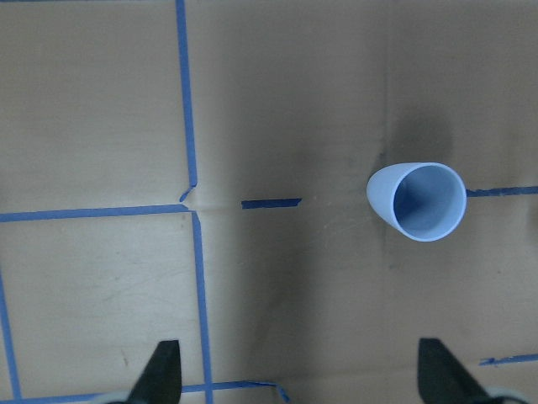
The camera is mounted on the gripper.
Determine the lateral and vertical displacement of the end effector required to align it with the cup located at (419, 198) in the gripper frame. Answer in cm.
right 16.4 and up 3.2
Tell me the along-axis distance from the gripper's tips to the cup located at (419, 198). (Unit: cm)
30.8
